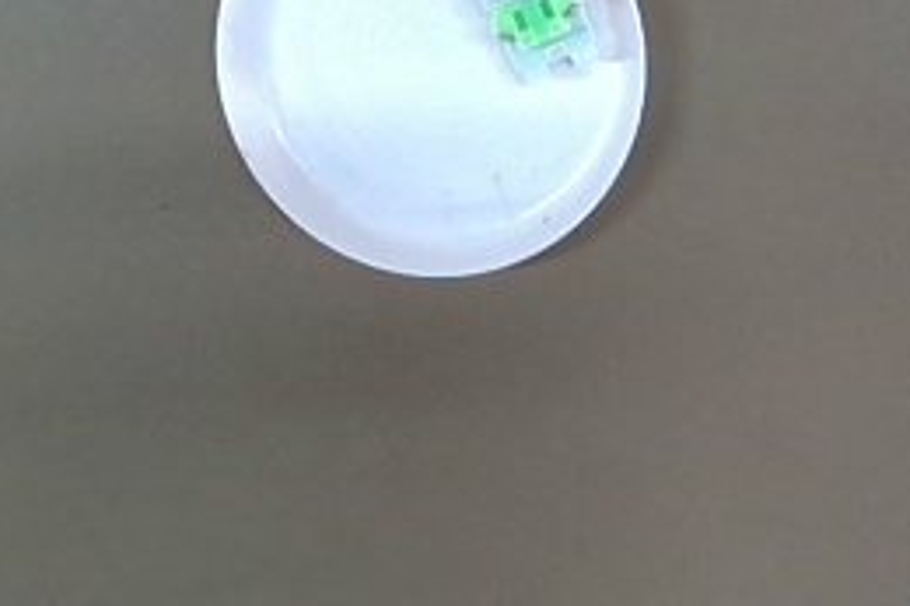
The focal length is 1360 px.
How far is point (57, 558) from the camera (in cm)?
65.3
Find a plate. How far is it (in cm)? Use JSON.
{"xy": [383, 120], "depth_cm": 59.1}
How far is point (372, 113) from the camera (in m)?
0.591
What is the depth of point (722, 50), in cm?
57.1
